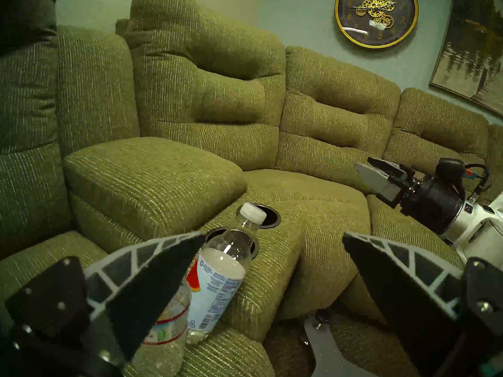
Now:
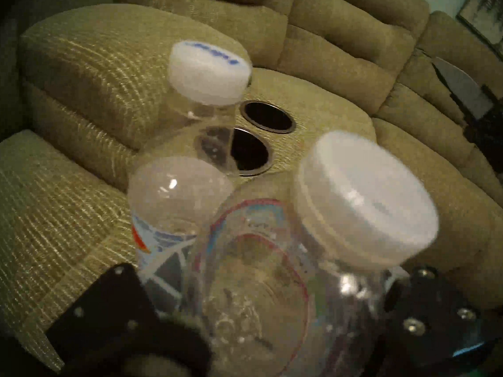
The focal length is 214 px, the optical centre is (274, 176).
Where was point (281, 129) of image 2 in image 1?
[267, 225]
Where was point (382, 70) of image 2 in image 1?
[367, 153]
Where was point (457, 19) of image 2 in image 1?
[430, 87]
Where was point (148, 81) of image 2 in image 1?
[169, 207]
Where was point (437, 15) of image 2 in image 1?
[408, 92]
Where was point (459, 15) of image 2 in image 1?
[431, 83]
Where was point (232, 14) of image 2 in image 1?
[233, 134]
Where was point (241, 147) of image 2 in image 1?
hidden
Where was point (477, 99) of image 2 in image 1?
[387, 186]
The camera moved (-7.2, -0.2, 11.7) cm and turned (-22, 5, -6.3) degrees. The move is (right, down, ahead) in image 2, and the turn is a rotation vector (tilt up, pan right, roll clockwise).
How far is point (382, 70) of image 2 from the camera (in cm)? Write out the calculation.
In image 1: (367, 153)
Lens distortion: too large to triangulate
Depth by eye ≈ 99.5 cm
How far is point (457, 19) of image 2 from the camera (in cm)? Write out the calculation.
In image 1: (430, 87)
Lens distortion: too large to triangulate
Depth by eye ≈ 104.8 cm
